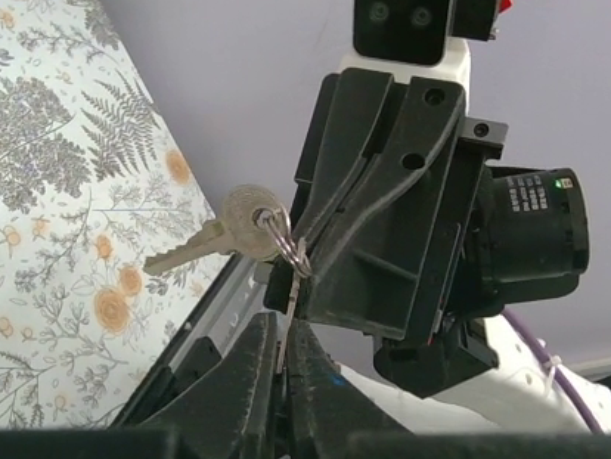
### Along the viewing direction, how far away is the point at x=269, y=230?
149mm

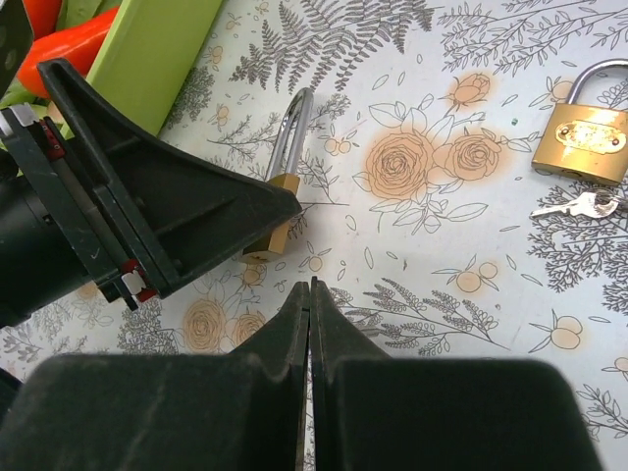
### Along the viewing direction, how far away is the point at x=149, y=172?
166mm

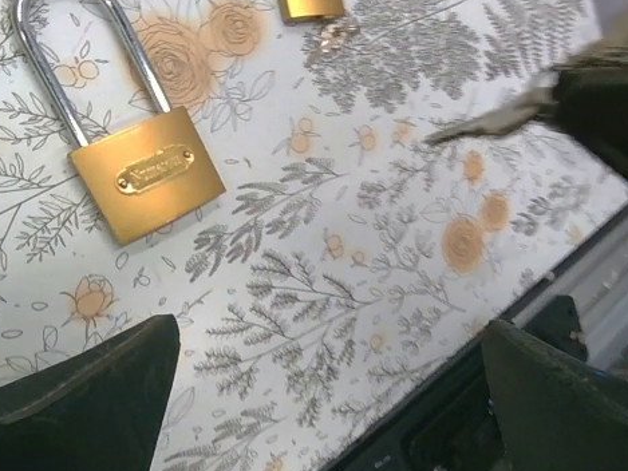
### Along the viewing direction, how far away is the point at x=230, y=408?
274mm

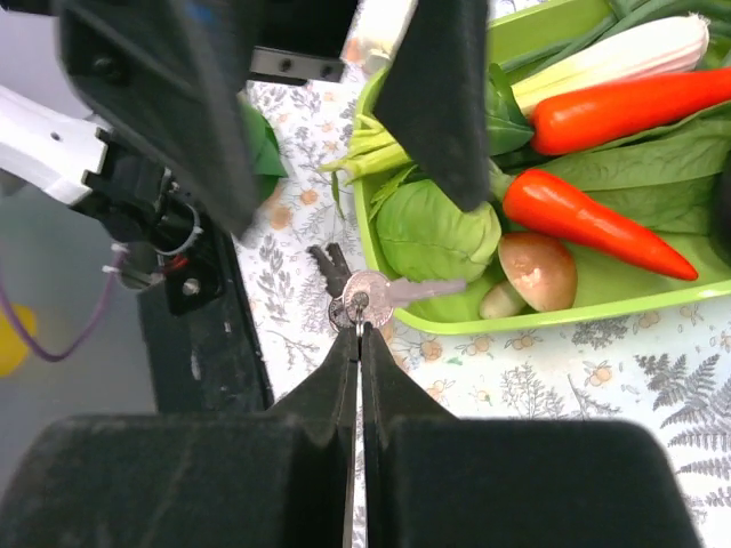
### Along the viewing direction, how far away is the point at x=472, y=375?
376mm

